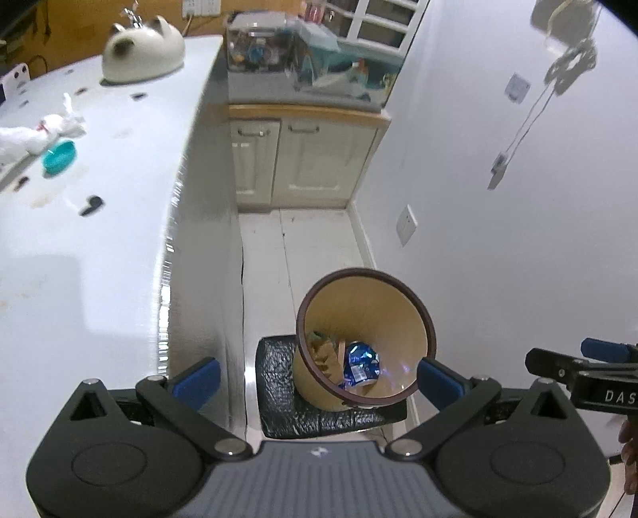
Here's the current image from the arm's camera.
Work out which of the counter located at <79, 279> and the crumpled blue foil wrapper located at <361, 362> is closer to the camera.

The counter

How far does the camera sit from the black mat located at <319, 414>?

Roughly 0.665 metres

Depth reading at the wall located at <518, 239>?

Roughly 0.492 metres

Estimate the camera's range to the point at <503, 198>.

Roughly 0.512 metres

what is distance of the point at <312, 234> to the camera

Roughly 1.248 metres

I'd like to know the distance between the black mat located at <319, 414> and the crumpled blue foil wrapper located at <361, 362>.

Roughly 0.161 metres

From the camera's point of view, which is nearer: the point at <131, 80> or the point at <371, 217>?

The point at <131, 80>

